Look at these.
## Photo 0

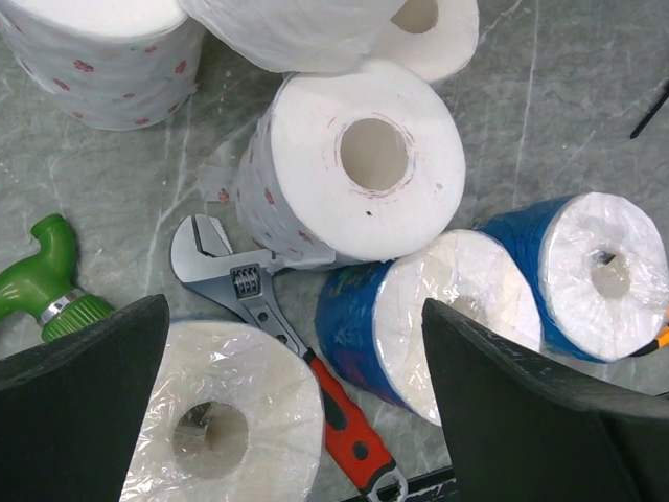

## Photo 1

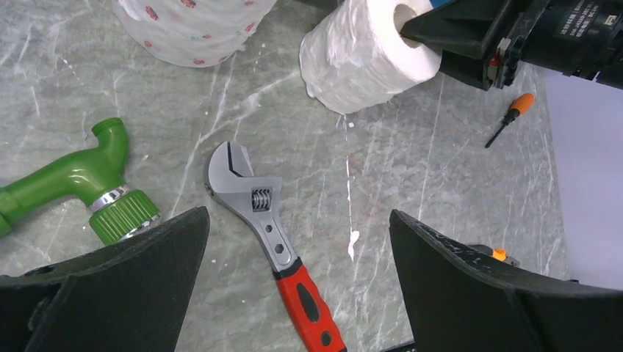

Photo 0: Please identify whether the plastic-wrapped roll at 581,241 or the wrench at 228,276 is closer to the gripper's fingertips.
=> wrench
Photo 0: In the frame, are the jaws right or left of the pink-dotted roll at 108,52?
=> right
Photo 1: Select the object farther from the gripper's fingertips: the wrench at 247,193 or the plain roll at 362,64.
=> plain roll
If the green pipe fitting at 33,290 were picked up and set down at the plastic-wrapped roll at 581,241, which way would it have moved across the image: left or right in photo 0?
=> right
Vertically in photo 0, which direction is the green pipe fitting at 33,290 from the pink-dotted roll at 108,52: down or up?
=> down
